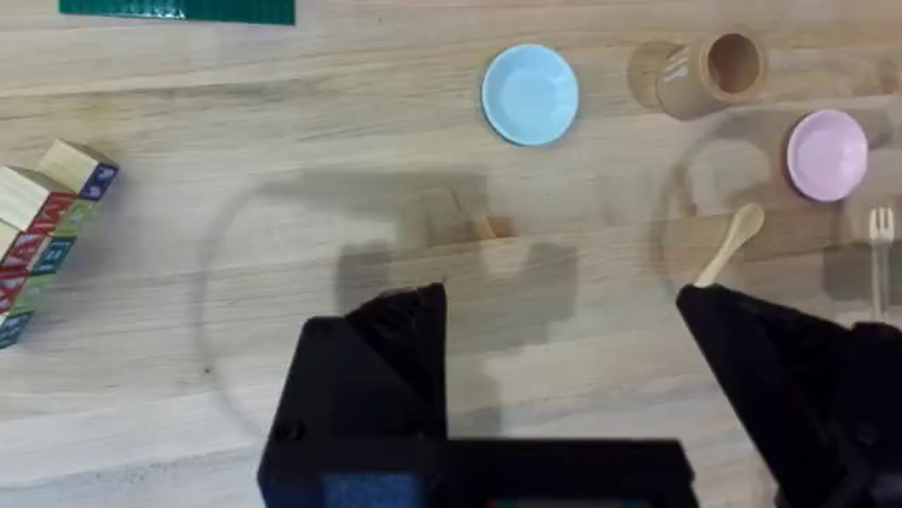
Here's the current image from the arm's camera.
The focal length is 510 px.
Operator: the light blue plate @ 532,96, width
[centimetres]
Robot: Approx. 8.0 centimetres
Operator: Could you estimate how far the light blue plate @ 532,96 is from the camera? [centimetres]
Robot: Approx. 41.6 centimetres
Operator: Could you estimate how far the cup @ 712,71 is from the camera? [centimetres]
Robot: Approx. 41.6 centimetres
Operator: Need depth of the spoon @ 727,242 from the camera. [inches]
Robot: Approx. 17.6 inches
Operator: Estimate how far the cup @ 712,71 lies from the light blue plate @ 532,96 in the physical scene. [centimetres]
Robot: Approx. 14.8 centimetres
